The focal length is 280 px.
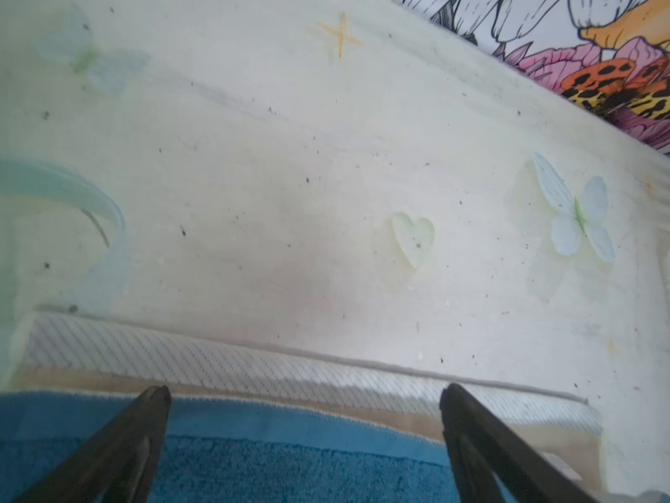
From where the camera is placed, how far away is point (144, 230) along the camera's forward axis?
120mm

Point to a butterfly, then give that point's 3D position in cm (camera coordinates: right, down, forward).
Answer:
(574, 213), at (20.9, -3.2, 27.2)

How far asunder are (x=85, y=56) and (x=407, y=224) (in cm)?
19.1

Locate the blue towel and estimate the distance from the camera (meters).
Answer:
[218, 470], 0.118 meters

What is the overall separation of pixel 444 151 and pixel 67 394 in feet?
0.81

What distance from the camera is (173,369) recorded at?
11.7 cm

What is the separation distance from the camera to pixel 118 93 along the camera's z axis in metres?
0.12

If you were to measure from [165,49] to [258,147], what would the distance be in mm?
66

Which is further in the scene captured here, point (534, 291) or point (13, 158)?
point (534, 291)

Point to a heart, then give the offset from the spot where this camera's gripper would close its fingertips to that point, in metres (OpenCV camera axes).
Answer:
[413,239], offset (0.060, -0.055, 0.092)

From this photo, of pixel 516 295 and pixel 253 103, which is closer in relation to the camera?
pixel 253 103

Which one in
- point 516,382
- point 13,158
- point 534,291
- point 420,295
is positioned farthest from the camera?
point 534,291

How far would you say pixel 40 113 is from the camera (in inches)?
4.25

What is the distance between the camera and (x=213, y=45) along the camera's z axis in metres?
0.15

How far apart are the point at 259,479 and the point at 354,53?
9.27 inches

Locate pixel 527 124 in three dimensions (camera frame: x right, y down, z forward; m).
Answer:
(0.168, -0.105, 0.265)

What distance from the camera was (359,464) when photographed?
5.77 inches

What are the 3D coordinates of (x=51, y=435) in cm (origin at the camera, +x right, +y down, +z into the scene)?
(-10.4, 6.3, 9.5)

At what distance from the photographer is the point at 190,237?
0.13 metres

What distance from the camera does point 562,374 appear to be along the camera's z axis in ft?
0.75

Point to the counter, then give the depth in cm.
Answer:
(305,196), 15.9 cm
